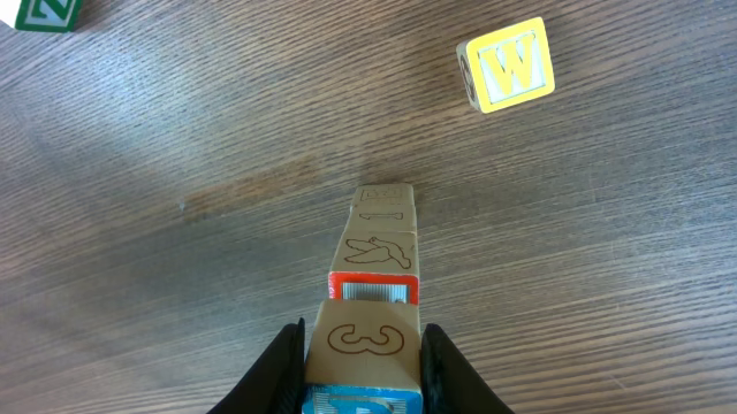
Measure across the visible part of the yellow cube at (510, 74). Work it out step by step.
True size ~ 2.9 cm
Edge pixels: (497, 31), (519, 103)
Size in the image = sqrt((519 - 497)**2 + (103 - 31)**2) = 75 px
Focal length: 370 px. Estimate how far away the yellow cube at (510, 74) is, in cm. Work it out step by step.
Depth = focal length * true size / size in the image = 370 * 2.9 / 75 = 14.3 cm
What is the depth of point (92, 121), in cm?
20.8
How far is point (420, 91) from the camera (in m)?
0.184
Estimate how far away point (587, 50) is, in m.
0.170
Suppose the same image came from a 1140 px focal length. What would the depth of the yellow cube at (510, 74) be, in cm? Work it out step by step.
Depth = focal length * true size / size in the image = 1140 * 2.9 / 75 = 44.1 cm
